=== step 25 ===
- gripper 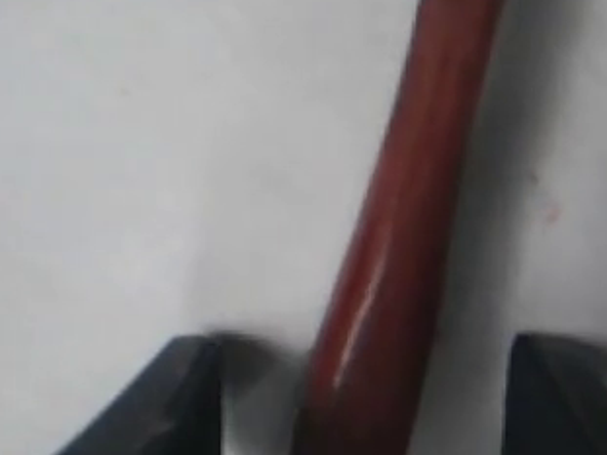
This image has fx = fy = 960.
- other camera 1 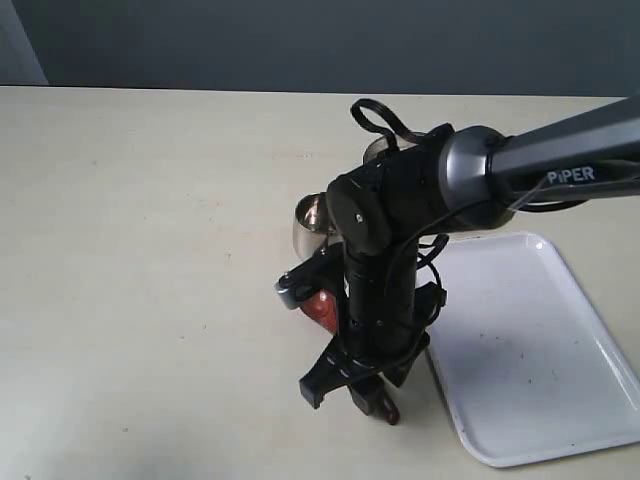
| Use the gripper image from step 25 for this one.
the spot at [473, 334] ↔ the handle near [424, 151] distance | 4.0 cm |
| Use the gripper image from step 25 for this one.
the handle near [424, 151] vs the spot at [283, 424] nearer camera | the handle near [424, 151] |
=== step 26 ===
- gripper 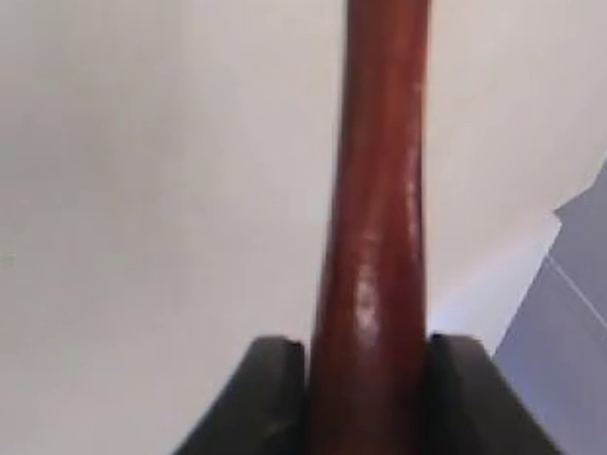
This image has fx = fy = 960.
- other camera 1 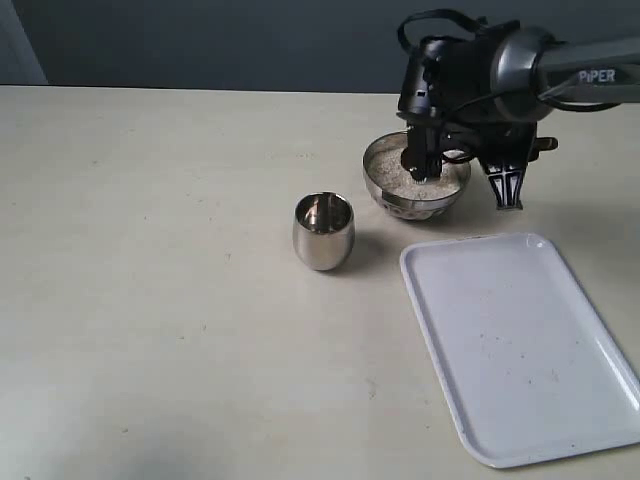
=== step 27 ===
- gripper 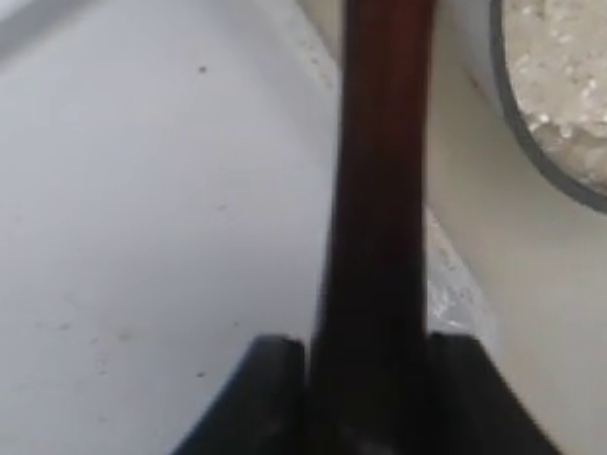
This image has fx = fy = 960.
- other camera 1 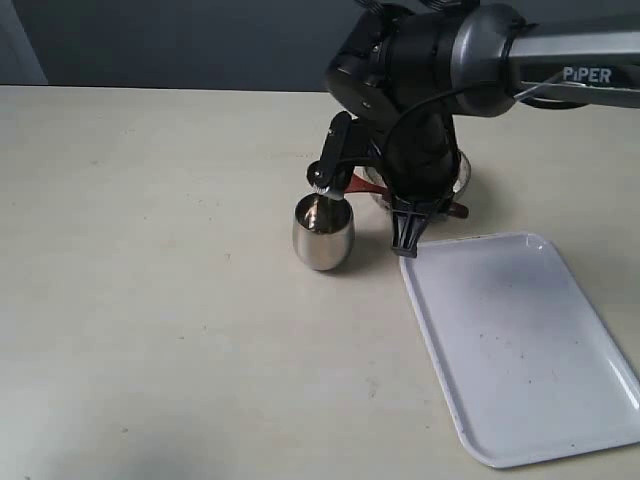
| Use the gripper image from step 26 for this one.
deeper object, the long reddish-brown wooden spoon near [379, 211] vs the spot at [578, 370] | the spot at [578, 370] |
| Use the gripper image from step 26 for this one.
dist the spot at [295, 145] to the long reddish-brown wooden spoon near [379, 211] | 23.5 cm |
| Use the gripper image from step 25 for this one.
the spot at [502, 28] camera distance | 9.9 cm |
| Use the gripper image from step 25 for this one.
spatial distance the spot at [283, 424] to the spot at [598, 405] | 5.2 cm |
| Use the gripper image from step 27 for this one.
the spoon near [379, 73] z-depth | 9.3 cm |
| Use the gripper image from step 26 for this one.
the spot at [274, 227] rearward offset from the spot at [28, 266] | 8.0 cm |
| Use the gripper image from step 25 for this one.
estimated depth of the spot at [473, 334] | 12.4 cm |
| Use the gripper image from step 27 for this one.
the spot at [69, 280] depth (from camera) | 22.7 cm |
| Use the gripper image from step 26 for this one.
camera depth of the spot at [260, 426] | 9.4 cm |
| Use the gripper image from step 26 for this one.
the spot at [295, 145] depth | 33.5 cm |
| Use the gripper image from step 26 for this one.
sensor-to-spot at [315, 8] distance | 27.4 cm |
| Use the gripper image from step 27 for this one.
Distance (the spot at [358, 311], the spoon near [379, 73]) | 2.6 cm |
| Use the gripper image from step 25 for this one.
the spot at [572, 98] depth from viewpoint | 10.3 cm |
